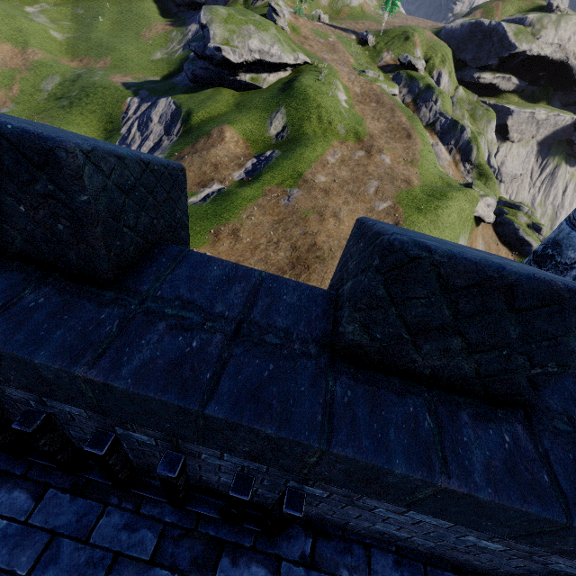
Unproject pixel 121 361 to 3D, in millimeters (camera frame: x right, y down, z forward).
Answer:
(-979, 432, 1697)

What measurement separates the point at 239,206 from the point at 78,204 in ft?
75.8

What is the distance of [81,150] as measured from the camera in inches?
58.9

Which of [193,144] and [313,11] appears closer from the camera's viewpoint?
[193,144]

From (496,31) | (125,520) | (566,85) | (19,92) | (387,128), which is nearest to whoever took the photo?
(125,520)

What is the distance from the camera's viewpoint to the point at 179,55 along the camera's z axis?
4947cm

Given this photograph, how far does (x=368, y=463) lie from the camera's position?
1.58 metres

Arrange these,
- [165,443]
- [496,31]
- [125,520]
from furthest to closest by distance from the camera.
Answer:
[496,31] > [125,520] > [165,443]

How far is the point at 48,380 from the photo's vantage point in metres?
1.75

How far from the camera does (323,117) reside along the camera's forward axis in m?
31.5

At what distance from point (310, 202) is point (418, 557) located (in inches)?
938

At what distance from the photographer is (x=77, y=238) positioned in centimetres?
181

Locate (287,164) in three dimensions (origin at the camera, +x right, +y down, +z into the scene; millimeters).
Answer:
(-42, -11675, 27172)

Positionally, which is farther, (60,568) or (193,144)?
(193,144)

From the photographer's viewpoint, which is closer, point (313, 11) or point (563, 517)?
point (563, 517)

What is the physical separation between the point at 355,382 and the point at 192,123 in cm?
3987

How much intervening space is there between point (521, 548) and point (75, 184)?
365 cm

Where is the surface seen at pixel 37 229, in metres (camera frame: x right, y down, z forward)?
(-1.59, -0.37, 1.83)

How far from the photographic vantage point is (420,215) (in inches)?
981

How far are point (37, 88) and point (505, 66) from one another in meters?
76.5

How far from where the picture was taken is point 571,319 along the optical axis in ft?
4.78

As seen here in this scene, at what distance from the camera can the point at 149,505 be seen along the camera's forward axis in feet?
8.38

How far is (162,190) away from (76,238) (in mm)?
793
